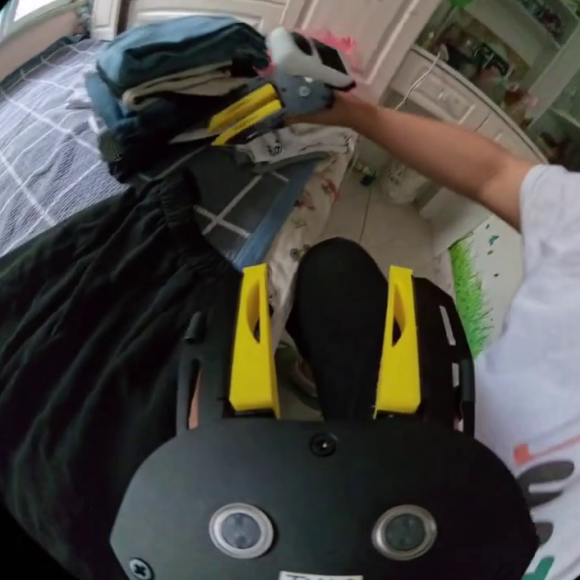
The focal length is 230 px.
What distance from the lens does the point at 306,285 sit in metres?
0.277

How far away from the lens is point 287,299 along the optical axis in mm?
283

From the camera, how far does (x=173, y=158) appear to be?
1.061 ft

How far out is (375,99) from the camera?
563 mm

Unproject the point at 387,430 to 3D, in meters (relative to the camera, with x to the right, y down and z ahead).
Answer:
(0.023, 0.036, 0.049)

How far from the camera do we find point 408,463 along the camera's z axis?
0.137 feet

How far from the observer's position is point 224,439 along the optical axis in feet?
0.172

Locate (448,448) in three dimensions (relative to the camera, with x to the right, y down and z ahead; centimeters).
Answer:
(3.7, 4.2, 4.2)

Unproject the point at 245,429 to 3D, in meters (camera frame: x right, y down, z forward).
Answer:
(-0.012, 0.036, 0.054)

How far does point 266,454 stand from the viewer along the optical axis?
0.049 metres

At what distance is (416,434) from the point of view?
47 mm

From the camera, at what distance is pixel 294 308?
0.289 meters
